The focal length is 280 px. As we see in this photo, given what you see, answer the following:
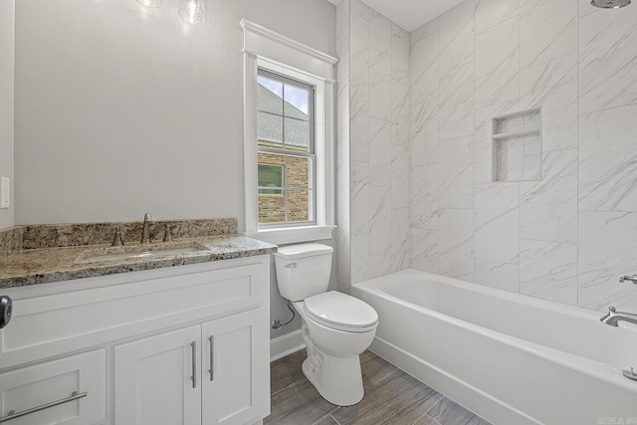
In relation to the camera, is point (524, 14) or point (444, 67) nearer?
point (524, 14)

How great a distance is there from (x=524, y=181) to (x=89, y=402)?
2.60 m

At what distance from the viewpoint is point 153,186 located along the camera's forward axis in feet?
5.05

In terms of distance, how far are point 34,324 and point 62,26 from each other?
4.45 ft

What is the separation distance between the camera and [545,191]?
1.86m

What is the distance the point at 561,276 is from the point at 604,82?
1209 mm

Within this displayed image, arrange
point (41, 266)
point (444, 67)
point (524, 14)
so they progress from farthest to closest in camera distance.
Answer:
point (444, 67)
point (524, 14)
point (41, 266)

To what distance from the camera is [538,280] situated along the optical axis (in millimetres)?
1908

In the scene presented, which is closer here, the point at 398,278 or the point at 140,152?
the point at 140,152

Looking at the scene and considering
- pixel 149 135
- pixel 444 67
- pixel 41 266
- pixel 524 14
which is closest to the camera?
pixel 41 266

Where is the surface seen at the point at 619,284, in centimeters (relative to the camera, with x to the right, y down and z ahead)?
(176, 42, 160)

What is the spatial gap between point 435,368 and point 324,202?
138 cm

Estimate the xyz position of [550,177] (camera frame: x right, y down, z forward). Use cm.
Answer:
(156, -23, 184)

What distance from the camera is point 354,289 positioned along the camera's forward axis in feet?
7.34

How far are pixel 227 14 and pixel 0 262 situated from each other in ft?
5.68

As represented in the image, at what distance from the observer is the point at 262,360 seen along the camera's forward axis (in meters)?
1.31

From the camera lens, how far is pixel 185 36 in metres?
1.62

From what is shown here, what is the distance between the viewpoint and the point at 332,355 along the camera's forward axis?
1.61 metres

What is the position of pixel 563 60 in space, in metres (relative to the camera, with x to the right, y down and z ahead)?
(1.58, -0.98, 1.77)

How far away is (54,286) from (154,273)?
273mm

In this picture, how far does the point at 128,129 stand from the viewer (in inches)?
57.5

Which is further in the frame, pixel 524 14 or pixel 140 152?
pixel 524 14

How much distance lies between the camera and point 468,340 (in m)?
1.53
